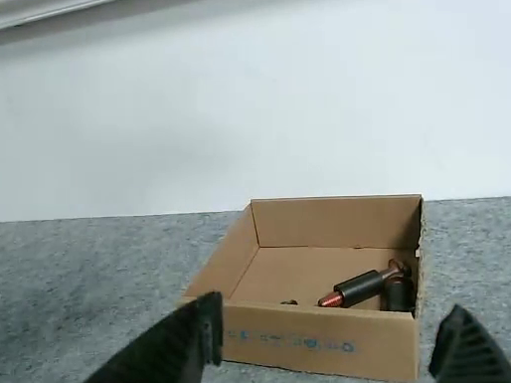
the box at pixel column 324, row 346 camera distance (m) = 0.27
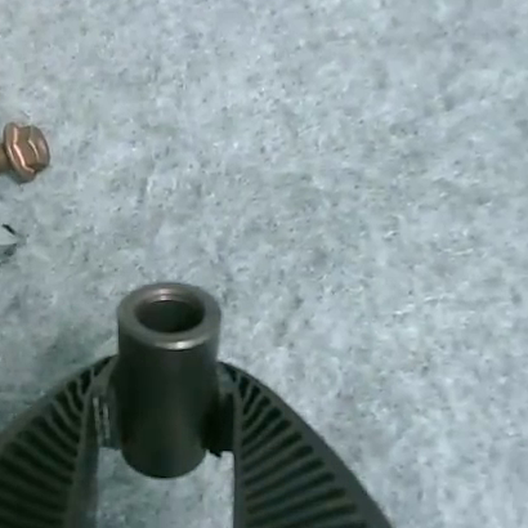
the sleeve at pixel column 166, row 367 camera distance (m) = 0.11
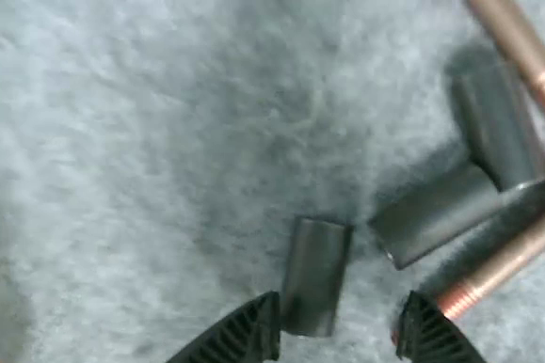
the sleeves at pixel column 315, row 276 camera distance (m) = 0.12
